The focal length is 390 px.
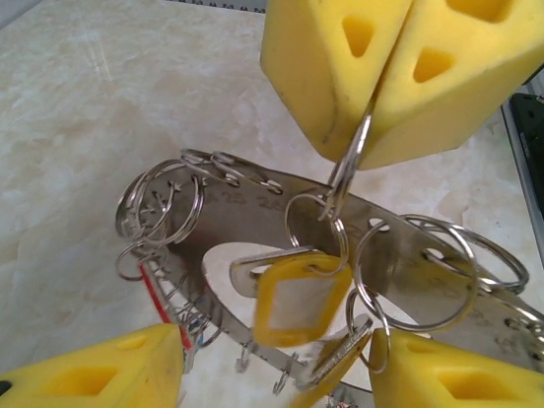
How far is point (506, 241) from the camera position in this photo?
348 millimetres

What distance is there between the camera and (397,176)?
1.299 ft

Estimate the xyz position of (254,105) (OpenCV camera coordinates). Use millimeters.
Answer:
(-21, -117, 465)

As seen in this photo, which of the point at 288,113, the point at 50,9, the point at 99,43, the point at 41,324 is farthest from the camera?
the point at 50,9

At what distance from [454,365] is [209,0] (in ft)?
2.511

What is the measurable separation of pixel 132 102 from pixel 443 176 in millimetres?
362

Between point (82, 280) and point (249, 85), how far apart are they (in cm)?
30.6

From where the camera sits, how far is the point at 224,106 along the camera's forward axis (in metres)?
0.462

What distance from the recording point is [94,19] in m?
0.594

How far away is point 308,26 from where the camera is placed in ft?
0.199

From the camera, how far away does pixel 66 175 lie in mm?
383

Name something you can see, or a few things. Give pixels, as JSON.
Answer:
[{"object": "keyring", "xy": [250, 211]}, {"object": "small split ring", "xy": [344, 176]}]

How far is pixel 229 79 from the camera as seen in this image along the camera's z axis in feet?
1.640

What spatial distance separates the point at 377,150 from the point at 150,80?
486 millimetres

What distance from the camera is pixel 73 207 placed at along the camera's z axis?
14.11 inches

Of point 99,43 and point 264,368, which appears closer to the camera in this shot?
point 264,368

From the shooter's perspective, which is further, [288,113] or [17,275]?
[288,113]

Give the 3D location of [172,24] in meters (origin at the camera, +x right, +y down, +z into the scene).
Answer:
(-0.152, -0.276, 0.593)
